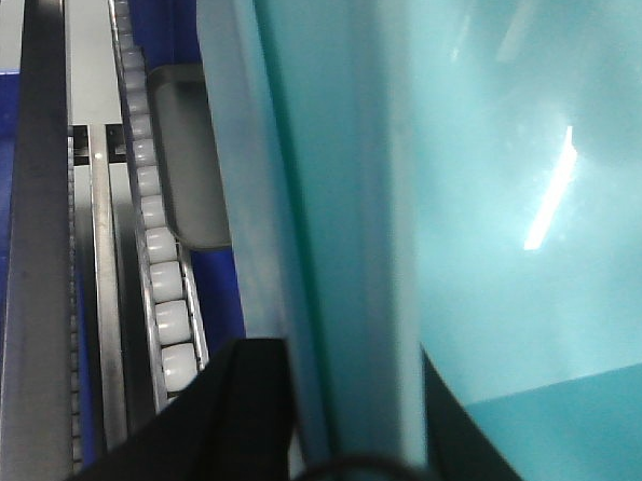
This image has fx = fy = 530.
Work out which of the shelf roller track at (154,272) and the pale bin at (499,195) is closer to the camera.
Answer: pale bin
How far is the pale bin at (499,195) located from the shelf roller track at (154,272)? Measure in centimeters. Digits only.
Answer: 31.6
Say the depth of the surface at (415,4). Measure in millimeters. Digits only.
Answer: 226
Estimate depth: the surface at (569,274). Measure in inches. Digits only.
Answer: 8.6
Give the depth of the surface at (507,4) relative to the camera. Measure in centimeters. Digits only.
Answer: 21.3
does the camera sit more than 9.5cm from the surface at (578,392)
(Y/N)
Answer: Y.
